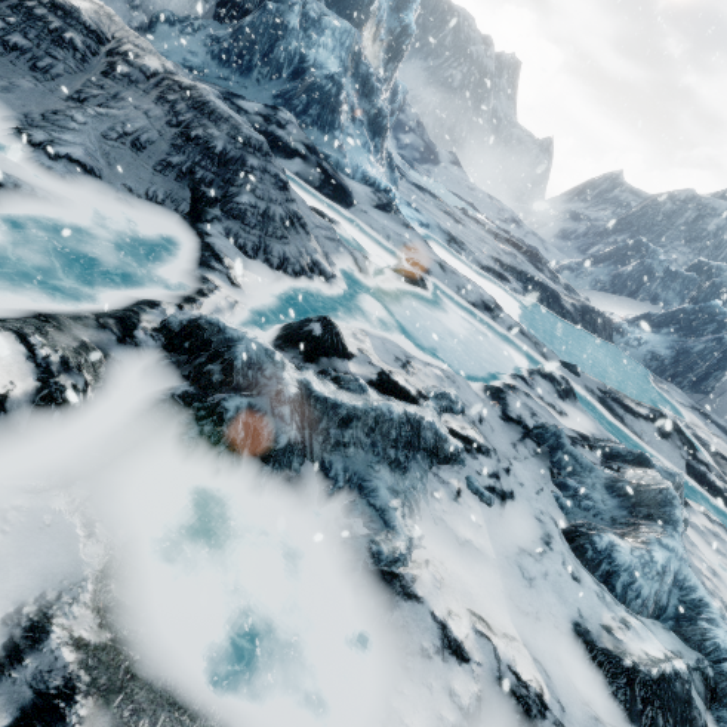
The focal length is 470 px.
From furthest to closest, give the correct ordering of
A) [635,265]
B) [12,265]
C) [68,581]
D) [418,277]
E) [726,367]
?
[635,265] > [726,367] > [418,277] > [12,265] > [68,581]

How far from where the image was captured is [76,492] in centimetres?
338

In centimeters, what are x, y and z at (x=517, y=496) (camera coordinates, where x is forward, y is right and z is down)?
(714, 222, 191)

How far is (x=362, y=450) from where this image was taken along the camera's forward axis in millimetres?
5377

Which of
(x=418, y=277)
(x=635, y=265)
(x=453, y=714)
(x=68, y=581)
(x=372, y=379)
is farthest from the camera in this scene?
(x=635, y=265)

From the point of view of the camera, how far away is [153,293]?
573cm

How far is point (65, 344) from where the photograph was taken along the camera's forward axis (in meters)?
3.96

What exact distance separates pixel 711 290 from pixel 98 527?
185ft

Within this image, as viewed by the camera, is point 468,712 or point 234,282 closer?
point 468,712

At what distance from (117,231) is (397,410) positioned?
4.60 metres

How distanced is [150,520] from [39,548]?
85 cm

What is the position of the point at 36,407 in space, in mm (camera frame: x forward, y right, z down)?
(3530, -2499, 330)

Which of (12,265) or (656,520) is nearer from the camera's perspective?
(12,265)

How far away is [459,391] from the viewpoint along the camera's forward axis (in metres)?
8.77

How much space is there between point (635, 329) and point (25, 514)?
37609mm

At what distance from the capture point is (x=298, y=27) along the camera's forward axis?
1979 cm

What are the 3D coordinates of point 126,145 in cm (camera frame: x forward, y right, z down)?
(753, -397, -365)

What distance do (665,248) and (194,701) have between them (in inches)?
3762

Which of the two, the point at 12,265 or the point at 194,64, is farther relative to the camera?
the point at 194,64

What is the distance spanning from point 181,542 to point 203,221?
5.53 meters

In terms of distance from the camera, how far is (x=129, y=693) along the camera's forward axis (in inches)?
99.8

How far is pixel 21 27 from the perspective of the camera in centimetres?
787

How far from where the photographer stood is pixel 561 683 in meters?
4.87
